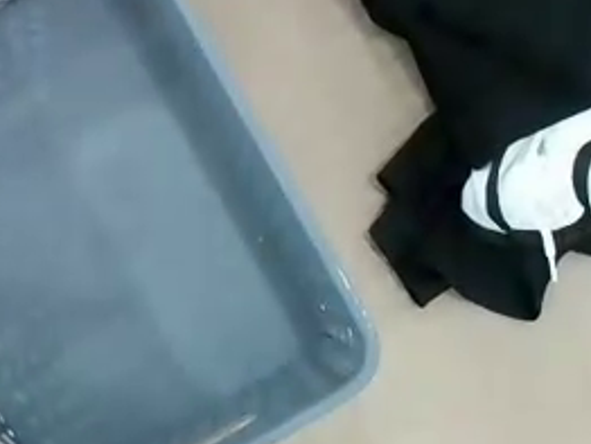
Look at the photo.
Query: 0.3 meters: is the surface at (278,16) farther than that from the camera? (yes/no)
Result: Yes.
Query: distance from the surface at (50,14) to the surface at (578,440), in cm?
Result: 43.0 centimeters.
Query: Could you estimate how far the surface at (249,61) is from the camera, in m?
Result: 0.495 meters.
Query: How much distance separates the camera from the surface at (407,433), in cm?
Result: 48.8 centimeters.
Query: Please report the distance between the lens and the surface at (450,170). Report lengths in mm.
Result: 475 millimeters.
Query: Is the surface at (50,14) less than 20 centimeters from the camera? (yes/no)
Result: No.
